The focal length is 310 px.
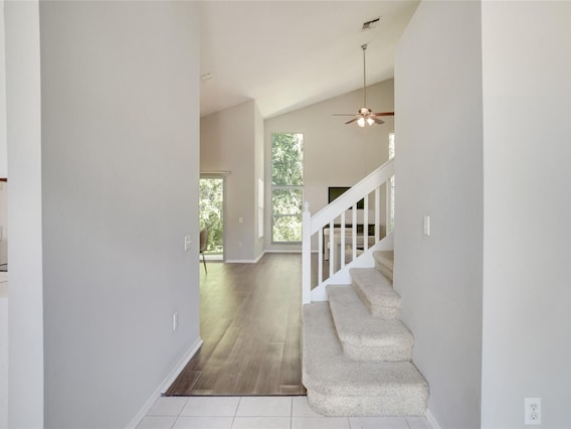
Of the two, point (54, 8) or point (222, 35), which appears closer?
point (54, 8)

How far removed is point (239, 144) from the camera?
24.2 ft

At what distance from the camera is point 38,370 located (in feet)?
3.92

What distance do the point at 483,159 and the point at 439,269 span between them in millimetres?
692

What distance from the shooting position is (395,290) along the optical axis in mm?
2568

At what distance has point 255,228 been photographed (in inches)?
293

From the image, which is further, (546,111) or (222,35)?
(222,35)

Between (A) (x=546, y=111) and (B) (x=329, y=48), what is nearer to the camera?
(A) (x=546, y=111)

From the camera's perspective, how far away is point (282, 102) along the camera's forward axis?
7775mm

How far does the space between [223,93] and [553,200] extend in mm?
6050

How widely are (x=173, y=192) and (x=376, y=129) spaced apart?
742 centimetres

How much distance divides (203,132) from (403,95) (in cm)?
582

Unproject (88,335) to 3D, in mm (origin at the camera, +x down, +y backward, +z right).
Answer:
(547, -1442, -884)

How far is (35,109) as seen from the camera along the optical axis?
119 centimetres

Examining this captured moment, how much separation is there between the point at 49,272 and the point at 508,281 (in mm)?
1874

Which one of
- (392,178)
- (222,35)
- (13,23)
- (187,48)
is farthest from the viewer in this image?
(222,35)

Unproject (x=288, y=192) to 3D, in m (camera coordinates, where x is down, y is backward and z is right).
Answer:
(-0.62, -8.85, 0.08)

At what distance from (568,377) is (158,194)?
241cm

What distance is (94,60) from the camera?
149 centimetres

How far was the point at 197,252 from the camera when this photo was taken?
9.50 feet

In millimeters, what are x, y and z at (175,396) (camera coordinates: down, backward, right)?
(1213, -2110, -732)

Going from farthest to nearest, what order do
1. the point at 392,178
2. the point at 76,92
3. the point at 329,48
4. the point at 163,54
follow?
the point at 329,48 → the point at 392,178 → the point at 163,54 → the point at 76,92

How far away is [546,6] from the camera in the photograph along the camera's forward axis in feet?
4.21
